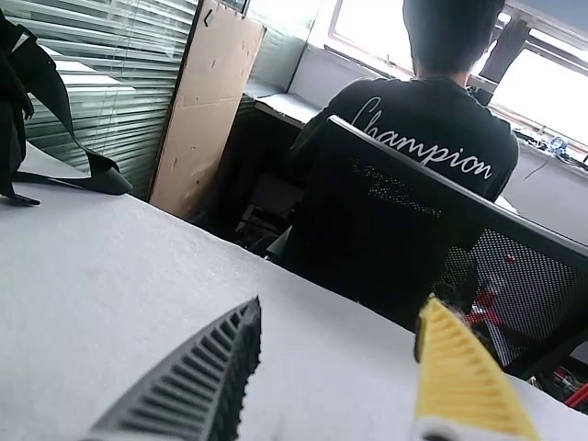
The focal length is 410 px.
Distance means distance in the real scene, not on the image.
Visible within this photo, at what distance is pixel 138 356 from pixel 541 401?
1.501 ft

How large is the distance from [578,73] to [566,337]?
2205 mm

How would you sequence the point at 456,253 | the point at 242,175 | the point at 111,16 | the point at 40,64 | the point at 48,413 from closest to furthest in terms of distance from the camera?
the point at 48,413 < the point at 40,64 < the point at 456,253 < the point at 111,16 < the point at 242,175

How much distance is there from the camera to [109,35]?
0.739 meters

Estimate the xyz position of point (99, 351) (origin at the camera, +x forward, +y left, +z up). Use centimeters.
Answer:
(31.5, 14.8, -9.9)

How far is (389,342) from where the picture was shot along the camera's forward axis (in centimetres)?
47.4

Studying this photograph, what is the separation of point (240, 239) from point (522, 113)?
68.06 inches

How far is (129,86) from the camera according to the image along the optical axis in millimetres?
858

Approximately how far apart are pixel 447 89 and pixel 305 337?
2.096 ft

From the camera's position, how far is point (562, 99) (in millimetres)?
2271

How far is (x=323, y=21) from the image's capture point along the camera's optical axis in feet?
7.313

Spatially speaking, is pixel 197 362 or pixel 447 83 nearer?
pixel 197 362

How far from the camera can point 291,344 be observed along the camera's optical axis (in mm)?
408

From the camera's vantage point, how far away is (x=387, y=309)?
2.017ft

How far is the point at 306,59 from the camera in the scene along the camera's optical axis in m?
2.084

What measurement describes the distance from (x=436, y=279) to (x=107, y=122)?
0.705 m

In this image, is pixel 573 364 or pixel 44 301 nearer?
pixel 44 301

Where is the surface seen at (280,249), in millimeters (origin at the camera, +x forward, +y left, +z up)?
(779, 28, -54)

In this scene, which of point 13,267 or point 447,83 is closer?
point 13,267

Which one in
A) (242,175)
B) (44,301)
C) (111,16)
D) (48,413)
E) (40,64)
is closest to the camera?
(48,413)

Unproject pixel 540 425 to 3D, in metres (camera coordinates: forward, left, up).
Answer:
(0.446, -0.265, -0.221)

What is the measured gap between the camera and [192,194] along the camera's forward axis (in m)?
1.393

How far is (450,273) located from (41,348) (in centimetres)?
46.0
